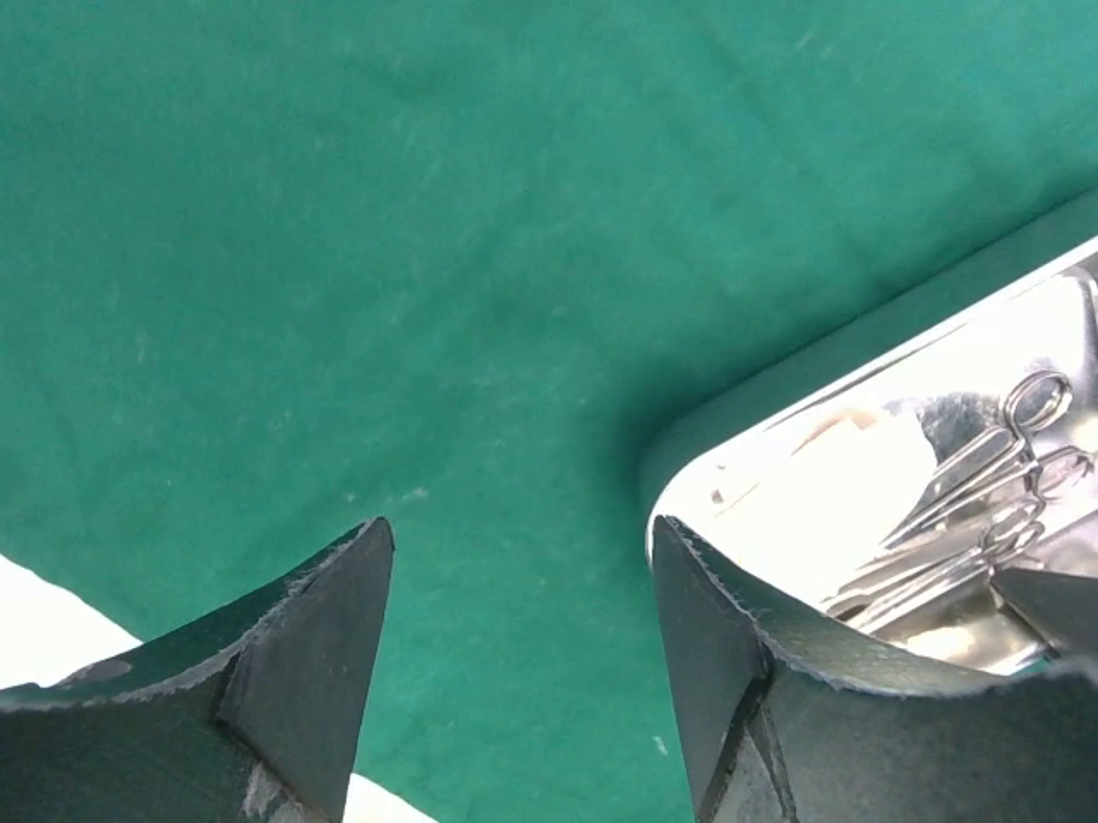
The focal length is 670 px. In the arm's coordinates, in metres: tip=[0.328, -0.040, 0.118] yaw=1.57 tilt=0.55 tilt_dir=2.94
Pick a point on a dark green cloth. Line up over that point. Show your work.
Dark green cloth: pixel (349, 261)
Where the gripper would land: (498, 399)
Offset right in the picture ≈ -0.050 m
Offset up in the picture ≈ 0.050 m
Picture right, in the arm's axes = (cos(yaw), sin(yaw)) = (cos(1.57), sin(1.57)) = (0.001, 1.000)
Picture up, in the arm's axes = (-sin(yaw), cos(yaw)) = (-1.000, 0.001)
Move = offset right × picture right + offset up × picture up = -0.050 × (0.001, 1.000) + 0.050 × (-1.000, 0.001) = (-0.050, -0.050) m
Target = tip + move = (0.328, -0.040) + (-0.050, -0.050) = (0.278, -0.090) m
Distance to move = √((-0.050)² + (-0.050)²) = 0.071 m
Already lined up (within 0.02 m)? 0.071 ≥ 0.02, so no
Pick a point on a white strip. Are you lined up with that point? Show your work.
White strip: pixel (52, 633)
Where the gripper would land: (498, 399)
Offset right in the picture ≈ -0.169 m
Offset up in the picture ≈ -0.086 m
Picture right, in the arm's axes = (cos(yaw), sin(yaw)) = (cos(1.57), sin(1.57)) = (0.001, 1.000)
Picture up, in the arm's axes = (-sin(yaw), cos(yaw)) = (-1.000, 0.001)
Move = offset right × picture right + offset up × picture up = -0.169 × (0.001, 1.000) + (-0.086) × (-1.000, 0.001) = (0.086, -0.169) m
Target = tip + move = (0.328, -0.040) + (0.086, -0.169) = (0.414, -0.209) m
Distance to move = √(0.086² + (-0.169)²) = 0.190 m
Lined up (within 0.02 m)? 0.190 ≥ 0.02, so no
